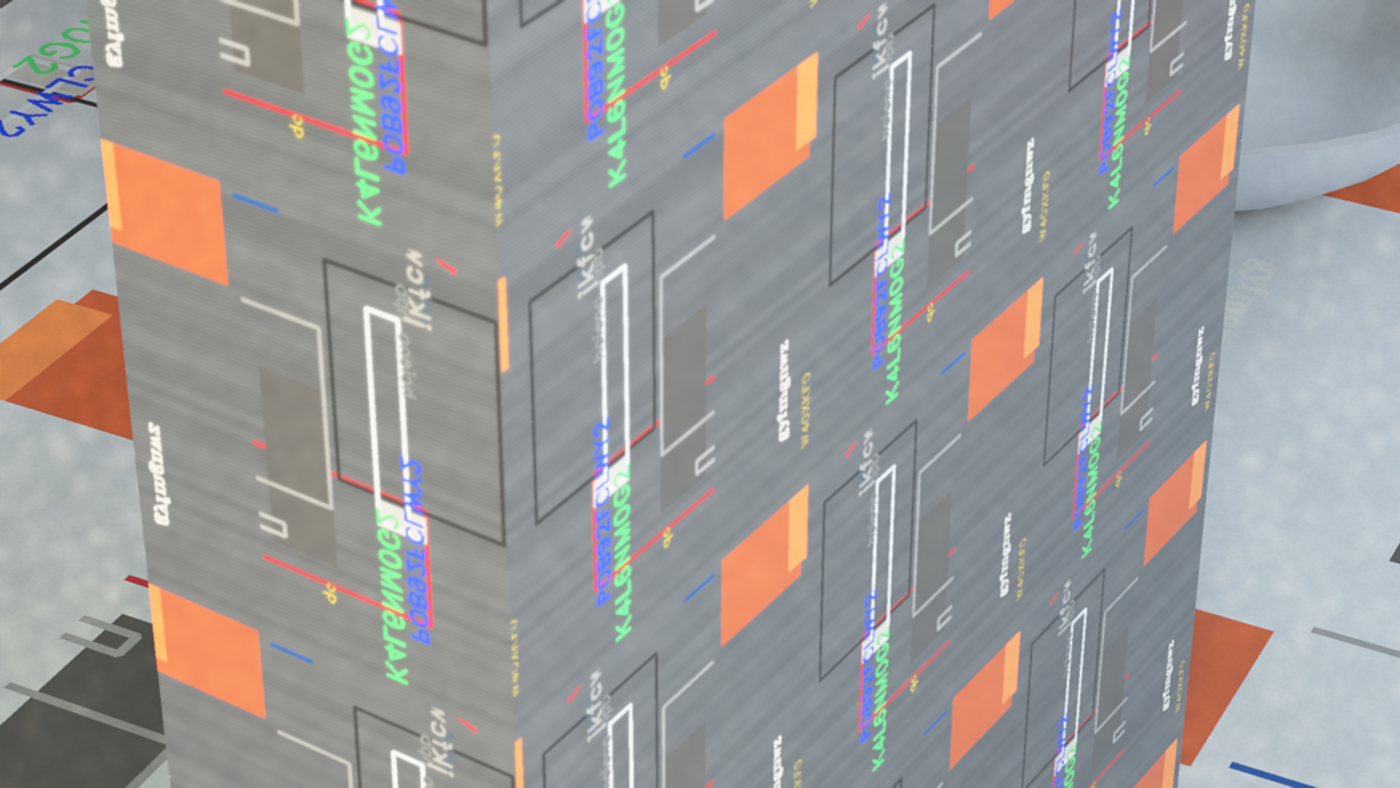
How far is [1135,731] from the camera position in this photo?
0.56 m

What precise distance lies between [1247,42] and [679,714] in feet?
0.50

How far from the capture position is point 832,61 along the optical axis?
399 millimetres

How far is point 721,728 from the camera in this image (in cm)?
42.9

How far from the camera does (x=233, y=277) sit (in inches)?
14.79

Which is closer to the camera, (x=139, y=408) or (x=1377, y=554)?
(x=139, y=408)

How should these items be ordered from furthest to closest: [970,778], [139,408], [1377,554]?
[1377,554]
[970,778]
[139,408]

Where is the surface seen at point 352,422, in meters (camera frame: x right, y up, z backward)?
(-0.038, -0.003, -0.376)

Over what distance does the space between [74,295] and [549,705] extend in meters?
0.38

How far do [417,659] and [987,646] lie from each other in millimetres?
130

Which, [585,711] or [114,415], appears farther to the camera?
[114,415]

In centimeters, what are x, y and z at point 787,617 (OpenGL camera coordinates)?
(1.1, -2.8, -43.5)

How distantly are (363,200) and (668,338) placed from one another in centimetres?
4.5

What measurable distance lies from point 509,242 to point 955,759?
171 millimetres

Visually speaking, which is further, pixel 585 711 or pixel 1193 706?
pixel 1193 706

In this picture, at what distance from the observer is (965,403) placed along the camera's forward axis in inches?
18.17

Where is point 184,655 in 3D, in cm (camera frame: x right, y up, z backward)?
(-6.2, -3.2, -41.3)

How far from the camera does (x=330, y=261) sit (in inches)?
14.39

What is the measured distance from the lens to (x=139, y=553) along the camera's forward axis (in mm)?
663

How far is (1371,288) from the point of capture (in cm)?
74.7

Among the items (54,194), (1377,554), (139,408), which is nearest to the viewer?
(139,408)

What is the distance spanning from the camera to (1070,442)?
498 mm

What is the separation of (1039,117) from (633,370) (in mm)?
95
